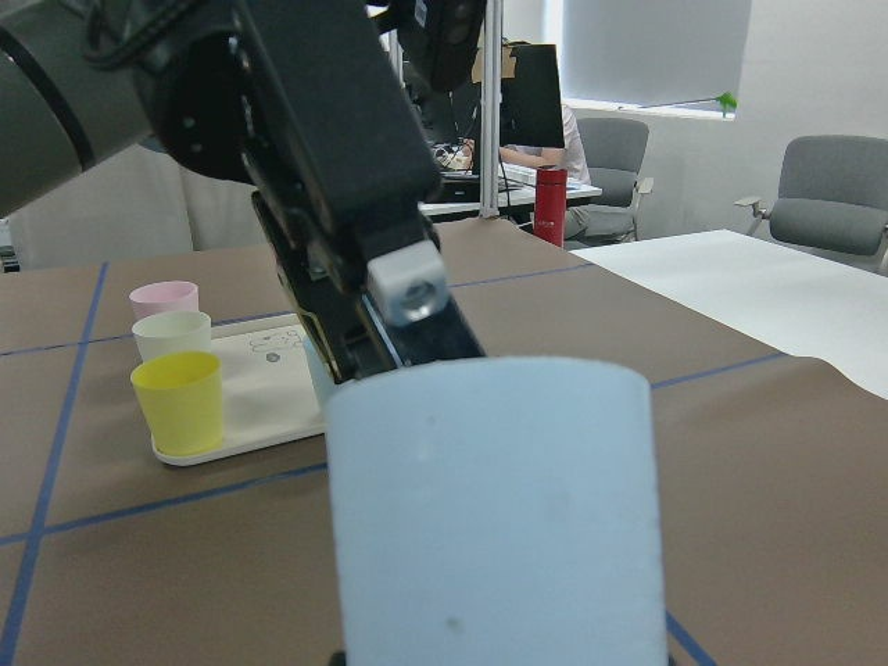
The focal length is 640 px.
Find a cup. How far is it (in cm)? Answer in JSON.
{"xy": [176, 396], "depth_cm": 55.4}
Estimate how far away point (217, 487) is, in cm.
55.7
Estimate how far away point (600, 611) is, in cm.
13.3
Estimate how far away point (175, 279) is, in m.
1.093
